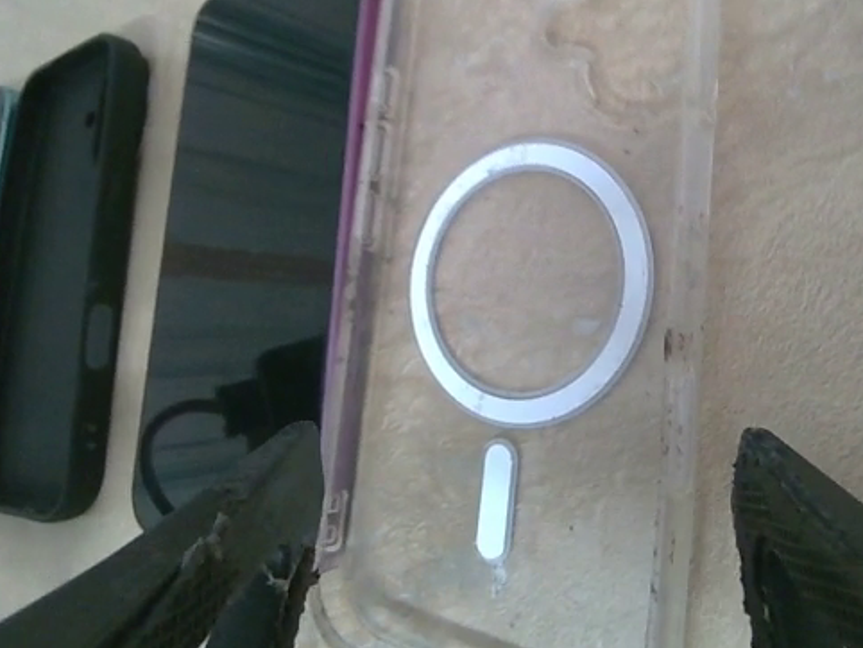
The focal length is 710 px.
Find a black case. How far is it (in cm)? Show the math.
Pixel: (56, 283)
Opposite edges: (20, 517), (75, 49)
Span in pixels = √((75 − 20)² + (517 − 49)²) = 471 px
Physical span ≈ 15.3 cm
Depth = focal length × physical span / span in pixels = 710 × 15.3 / 471 = 23.1 cm
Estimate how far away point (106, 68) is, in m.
0.235
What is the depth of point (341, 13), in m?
0.171
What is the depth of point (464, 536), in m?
0.135
